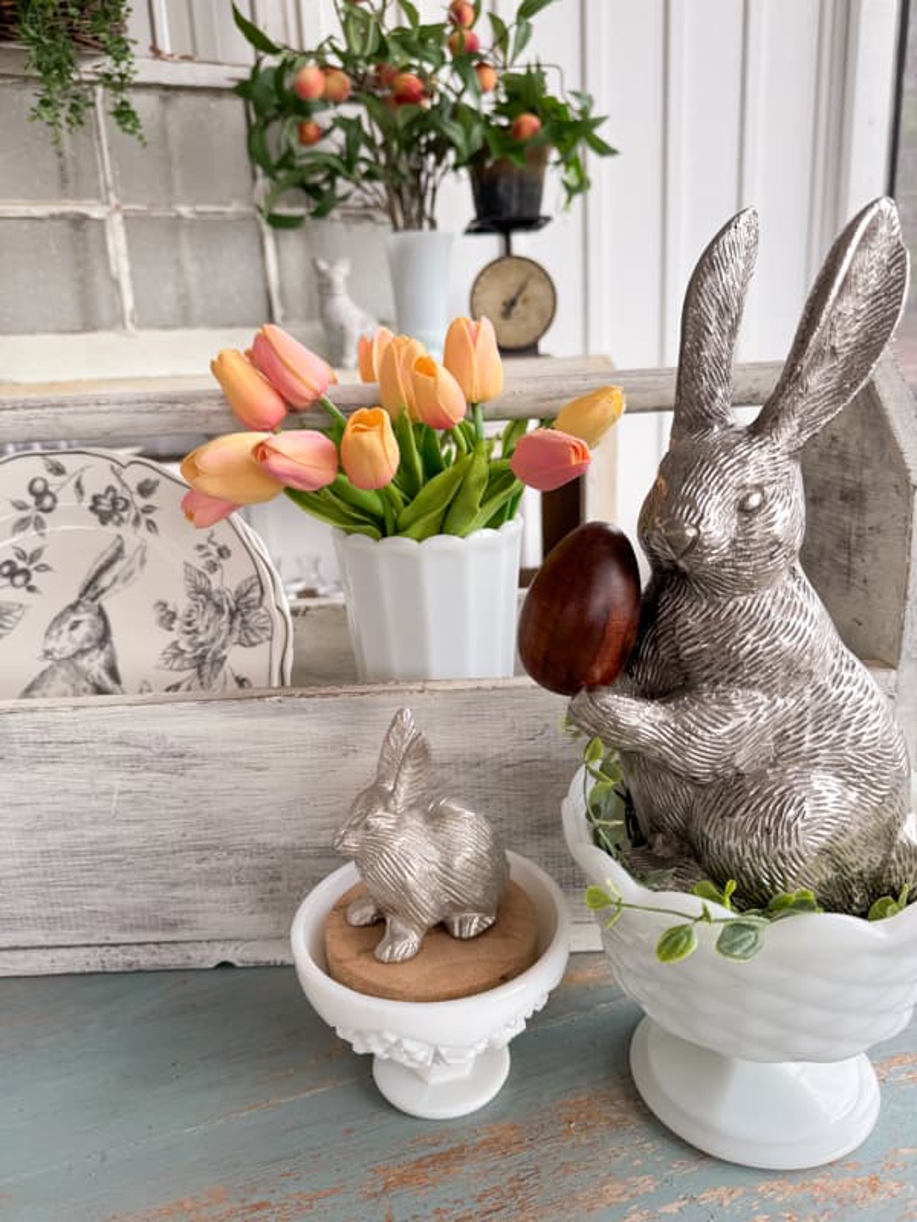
Q: From where this photo was taken, how far away is the vintage kitchen scale?
A: 63.7 in
Q: From where this photo was taken, how far away is the small silver bunny figurine @ column 417, row 853?
A: 26.8 in
Q: From where this photo was taken, how far away is the surface at column 216, row 245?
A: 66.0 in
Q: From where this photo was taken, how far away is the brown wooden egg?
A: 23.8 in
